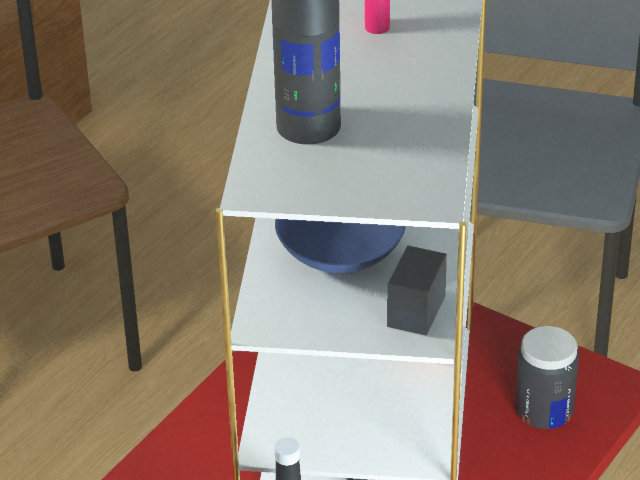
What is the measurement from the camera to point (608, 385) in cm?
284.9

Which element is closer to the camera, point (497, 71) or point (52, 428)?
point (52, 428)

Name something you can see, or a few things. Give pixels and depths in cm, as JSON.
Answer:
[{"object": "block", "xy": [416, 290], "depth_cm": 228.2}]

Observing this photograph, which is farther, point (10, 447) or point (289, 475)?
point (10, 447)

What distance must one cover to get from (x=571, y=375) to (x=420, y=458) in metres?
0.36

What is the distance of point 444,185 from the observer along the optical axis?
221.3 cm

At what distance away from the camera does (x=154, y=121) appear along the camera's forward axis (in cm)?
475.0

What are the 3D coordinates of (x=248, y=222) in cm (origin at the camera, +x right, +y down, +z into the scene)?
(-16.2, -4.0, 444.4)

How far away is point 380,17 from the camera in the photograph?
7.996 ft

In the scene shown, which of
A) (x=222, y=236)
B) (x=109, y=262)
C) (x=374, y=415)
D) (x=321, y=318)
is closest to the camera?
(x=222, y=236)

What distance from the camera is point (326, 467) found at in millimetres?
2441

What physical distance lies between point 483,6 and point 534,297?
1.73 meters

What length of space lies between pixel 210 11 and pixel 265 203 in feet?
9.81

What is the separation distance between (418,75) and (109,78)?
2.60 meters

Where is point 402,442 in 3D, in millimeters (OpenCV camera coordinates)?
(104, 255, 2472)

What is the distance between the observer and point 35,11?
4452mm

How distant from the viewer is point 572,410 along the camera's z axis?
2.78 m

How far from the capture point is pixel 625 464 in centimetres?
384.2
